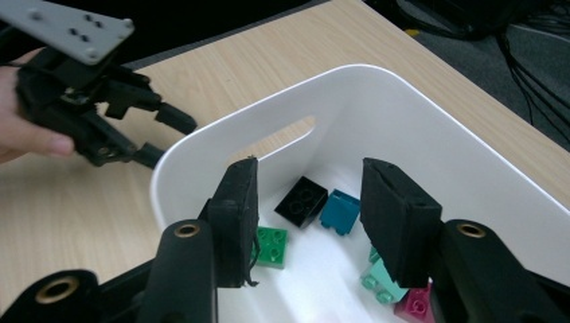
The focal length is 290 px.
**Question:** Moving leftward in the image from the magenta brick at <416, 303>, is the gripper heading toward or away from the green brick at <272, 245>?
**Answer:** Toward.

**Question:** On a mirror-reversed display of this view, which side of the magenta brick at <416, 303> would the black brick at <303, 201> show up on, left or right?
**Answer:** Right.

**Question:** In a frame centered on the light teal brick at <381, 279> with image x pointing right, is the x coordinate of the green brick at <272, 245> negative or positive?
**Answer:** Negative.

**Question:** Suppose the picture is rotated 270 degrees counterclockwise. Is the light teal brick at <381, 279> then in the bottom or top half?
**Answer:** Bottom.

